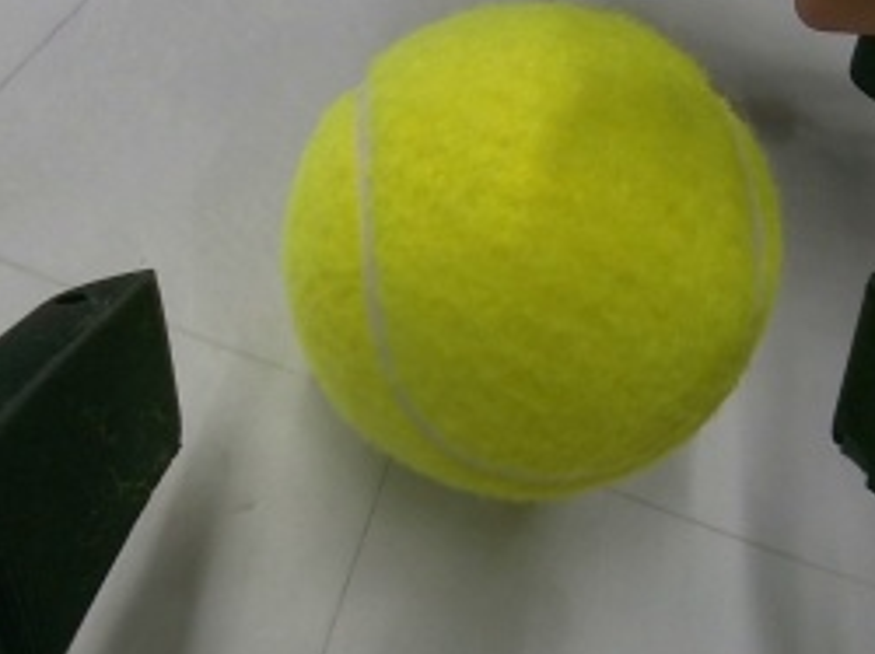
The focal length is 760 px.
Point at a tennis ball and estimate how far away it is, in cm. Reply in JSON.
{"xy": [533, 246], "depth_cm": 7.9}
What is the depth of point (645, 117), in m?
0.083
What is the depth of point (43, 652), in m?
0.063
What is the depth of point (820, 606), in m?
0.133
